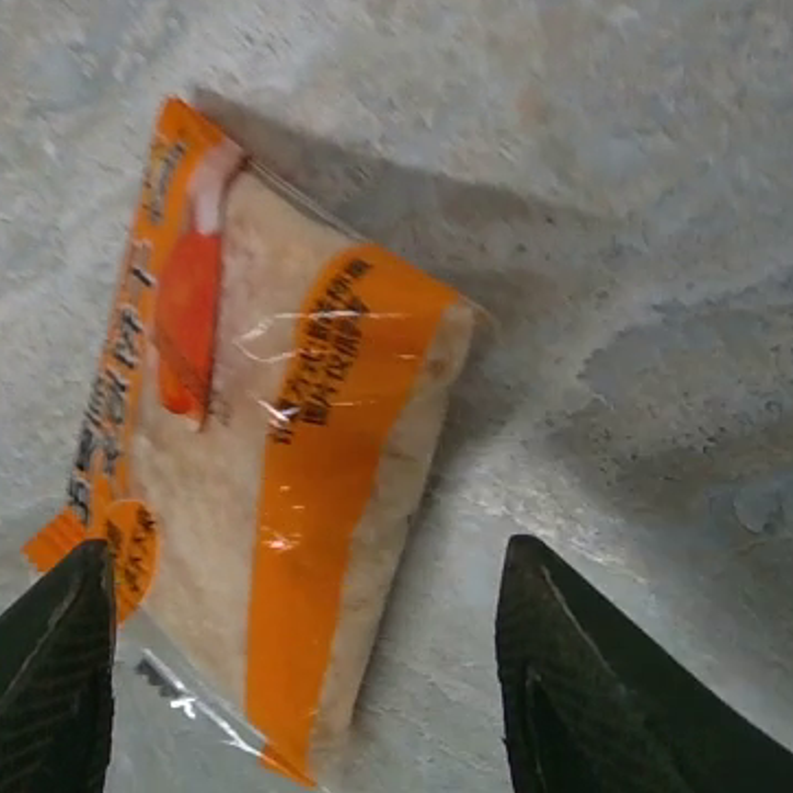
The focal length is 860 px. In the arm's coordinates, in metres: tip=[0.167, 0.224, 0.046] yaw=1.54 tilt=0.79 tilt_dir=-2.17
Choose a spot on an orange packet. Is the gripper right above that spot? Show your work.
Orange packet: pixel (272, 487)
Going straight down, the gripper lands at: (482, 497)
Offset right in the picture ≈ -0.021 m
Offset up in the picture ≈ 0.003 m
Picture right, in the arm's axes = (cos(yaw), sin(yaw)) = (cos(1.54), sin(1.54)) = (0.031, 1.000)
Picture up, in the arm's axes = (-sin(yaw), cos(yaw)) = (-1.000, 0.031)
Move = offset right * picture right + offset up * picture up = -0.021 * (0.031, 1.000) + 0.003 * (-1.000, 0.031) = (-0.004, -0.021) m
New position = tip + move = (0.167, 0.224) + (-0.004, -0.021) = (0.163, 0.203) m
Distance to move = sqrt((-0.004)^2 + (-0.021)^2) = 0.021 m
Lined up (within 0.02 m)? 0.021 >= 0.02, so no
